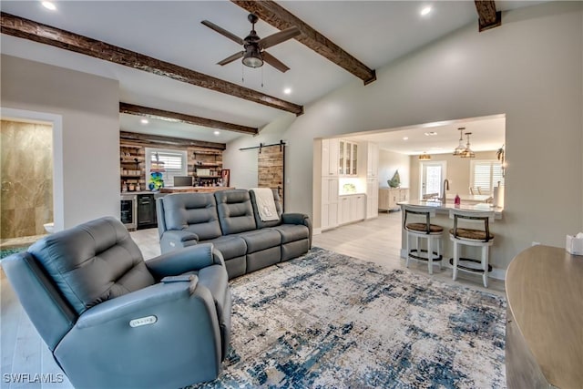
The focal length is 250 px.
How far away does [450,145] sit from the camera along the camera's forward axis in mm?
8445

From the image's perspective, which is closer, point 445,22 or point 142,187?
point 445,22

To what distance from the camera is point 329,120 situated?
5.46m

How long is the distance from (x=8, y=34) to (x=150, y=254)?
334 centimetres

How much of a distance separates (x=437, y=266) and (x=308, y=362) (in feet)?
9.50

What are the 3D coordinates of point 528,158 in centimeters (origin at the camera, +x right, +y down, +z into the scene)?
(294, -44, 316)

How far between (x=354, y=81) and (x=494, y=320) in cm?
437

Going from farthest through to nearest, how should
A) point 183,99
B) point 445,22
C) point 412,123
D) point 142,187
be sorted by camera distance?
point 142,187
point 183,99
point 412,123
point 445,22

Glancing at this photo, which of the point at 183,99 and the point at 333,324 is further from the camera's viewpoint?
the point at 183,99

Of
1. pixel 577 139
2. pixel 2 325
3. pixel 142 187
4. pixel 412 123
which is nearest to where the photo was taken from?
pixel 2 325

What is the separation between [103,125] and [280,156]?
3714 millimetres

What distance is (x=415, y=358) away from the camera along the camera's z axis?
181 centimetres

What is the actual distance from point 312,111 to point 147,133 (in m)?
4.67

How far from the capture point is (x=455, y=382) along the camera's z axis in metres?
1.60

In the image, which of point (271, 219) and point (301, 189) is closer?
point (271, 219)

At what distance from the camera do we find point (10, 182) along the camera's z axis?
4.80 meters

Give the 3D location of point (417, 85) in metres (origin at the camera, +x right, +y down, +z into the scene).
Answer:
(2.03, -1.76, 4.11)

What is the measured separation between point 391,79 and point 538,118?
214 cm

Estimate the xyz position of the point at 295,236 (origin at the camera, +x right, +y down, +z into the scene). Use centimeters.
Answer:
(6, 64, 390)

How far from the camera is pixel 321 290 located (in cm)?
288

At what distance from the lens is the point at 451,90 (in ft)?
12.3

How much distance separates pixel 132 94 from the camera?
4.77 meters

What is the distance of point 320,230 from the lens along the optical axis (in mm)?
5996
